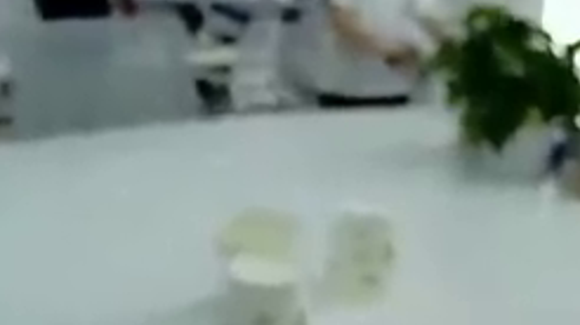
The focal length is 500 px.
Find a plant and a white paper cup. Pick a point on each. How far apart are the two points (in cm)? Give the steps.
Plant: pixel (508, 76), depth ≈ 76.1 cm
White paper cup: pixel (260, 304), depth ≈ 31.4 cm
Difference in the image plane ≈ 44.3 cm
Depth difference = 76.1 - 31.4 = 44.7 cm
Distance = √(difference in the image plane² + depth difference²) = √(44.3² + 44.7²) = 62.9 cm
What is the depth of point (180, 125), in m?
1.12
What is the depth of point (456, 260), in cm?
54.8
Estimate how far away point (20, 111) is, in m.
0.95
